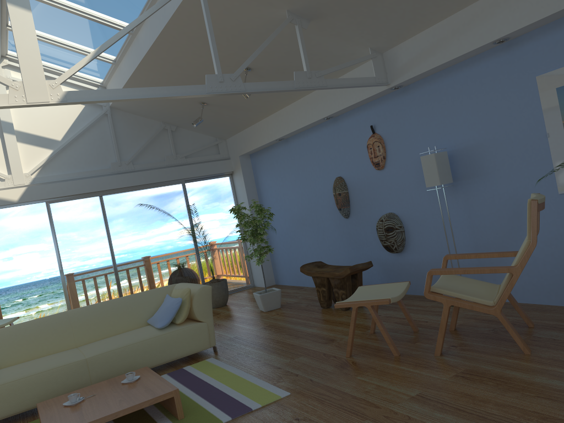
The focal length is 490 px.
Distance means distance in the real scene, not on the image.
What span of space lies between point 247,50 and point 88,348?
10.9 feet

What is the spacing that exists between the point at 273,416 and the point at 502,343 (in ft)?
5.53

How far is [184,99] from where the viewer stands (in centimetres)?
677

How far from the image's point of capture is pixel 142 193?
7.54 metres

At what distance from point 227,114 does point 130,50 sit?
1.63 meters

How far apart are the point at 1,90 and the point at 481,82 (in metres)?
6.10

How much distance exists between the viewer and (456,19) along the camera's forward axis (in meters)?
4.11

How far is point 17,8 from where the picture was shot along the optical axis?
3268 mm

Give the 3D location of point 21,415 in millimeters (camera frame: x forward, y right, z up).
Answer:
(3968, -2119, -1654)

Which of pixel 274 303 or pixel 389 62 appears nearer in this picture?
pixel 389 62

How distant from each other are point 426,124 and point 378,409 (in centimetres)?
300

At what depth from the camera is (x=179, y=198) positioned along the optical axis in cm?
783

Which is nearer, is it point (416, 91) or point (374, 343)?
point (374, 343)

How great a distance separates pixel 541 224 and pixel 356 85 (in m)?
2.03

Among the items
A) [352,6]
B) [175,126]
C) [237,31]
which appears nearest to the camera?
[352,6]

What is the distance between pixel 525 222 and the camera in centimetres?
412

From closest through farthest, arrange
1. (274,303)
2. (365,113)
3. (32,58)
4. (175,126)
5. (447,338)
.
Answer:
(32,58)
(447,338)
(365,113)
(274,303)
(175,126)

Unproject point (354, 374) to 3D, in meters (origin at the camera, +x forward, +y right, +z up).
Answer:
(3.39, 0.51, -1.13)

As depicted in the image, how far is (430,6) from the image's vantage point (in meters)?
4.06

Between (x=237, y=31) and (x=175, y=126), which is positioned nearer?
(x=237, y=31)

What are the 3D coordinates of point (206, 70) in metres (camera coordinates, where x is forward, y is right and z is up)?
(5.78, -0.89, 1.66)

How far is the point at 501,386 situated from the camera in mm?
2761

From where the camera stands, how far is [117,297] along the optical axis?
7.21 metres
